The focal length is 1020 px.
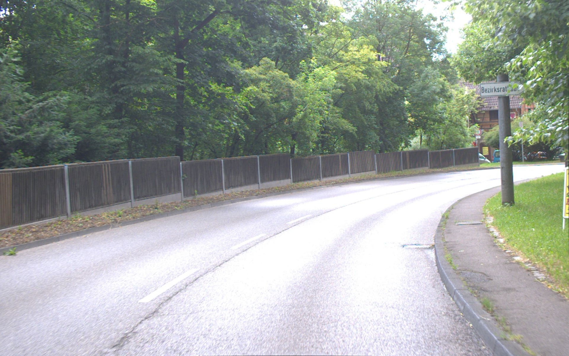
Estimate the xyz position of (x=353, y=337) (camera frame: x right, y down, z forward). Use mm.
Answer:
(605, 1385, 8681)

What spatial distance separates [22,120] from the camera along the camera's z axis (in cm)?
2097

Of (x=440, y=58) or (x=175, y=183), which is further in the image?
(x=440, y=58)

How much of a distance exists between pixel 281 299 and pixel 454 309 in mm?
1823

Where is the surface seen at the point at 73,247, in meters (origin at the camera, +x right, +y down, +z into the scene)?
(-3.50, 1.21, 16.97)

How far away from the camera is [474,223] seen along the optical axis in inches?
845

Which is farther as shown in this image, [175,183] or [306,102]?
[306,102]

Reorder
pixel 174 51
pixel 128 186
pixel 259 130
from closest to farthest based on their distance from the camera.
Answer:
pixel 128 186 → pixel 174 51 → pixel 259 130

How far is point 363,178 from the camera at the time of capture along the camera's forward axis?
46323mm

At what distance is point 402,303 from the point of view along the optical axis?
35.2 ft

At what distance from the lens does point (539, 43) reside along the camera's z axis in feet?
35.4

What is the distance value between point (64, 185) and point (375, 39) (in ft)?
109

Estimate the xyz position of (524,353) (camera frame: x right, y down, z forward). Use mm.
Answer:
(1810, 1327, 7599)

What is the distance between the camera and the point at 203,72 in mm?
30217

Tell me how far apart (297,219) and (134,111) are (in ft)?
23.1

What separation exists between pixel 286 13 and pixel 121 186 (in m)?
13.7

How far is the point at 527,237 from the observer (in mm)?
16278

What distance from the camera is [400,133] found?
5841 centimetres

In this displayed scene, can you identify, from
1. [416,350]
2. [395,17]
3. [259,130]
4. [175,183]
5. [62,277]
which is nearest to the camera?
[416,350]

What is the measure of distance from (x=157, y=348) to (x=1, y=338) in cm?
143

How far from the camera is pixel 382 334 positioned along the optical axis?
8931 mm

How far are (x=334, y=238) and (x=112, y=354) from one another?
1117 centimetres
